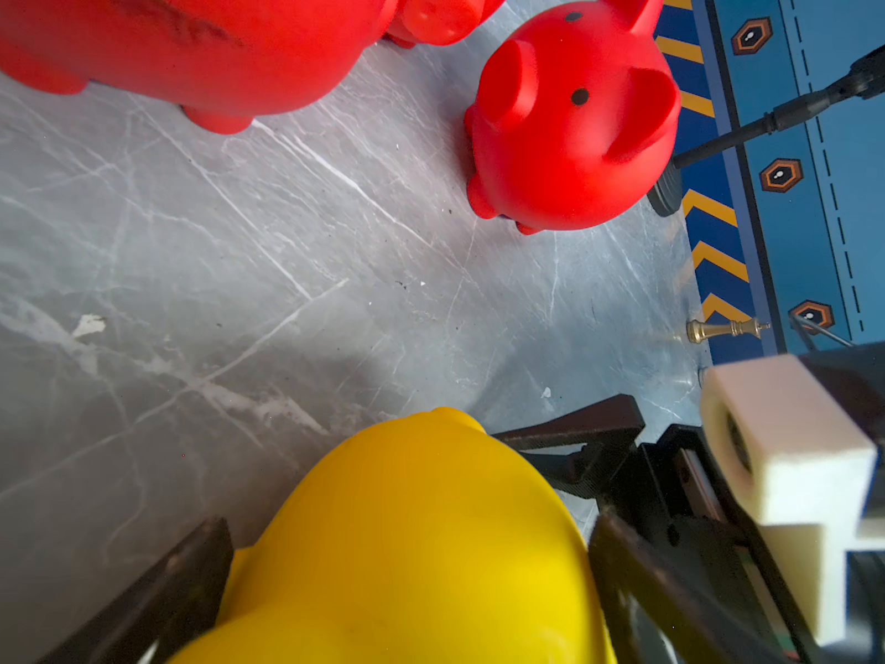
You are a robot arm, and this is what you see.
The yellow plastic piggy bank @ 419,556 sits 1.7 cm from the gripper's fingertips.
